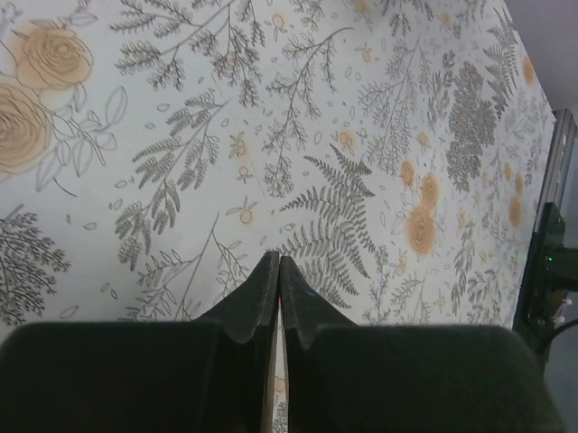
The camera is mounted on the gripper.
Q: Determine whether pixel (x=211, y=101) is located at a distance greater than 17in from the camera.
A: no
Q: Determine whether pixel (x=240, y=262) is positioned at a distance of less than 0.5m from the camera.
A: yes
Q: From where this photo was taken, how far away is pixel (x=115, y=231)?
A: 173mm
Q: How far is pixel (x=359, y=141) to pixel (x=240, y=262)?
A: 142mm
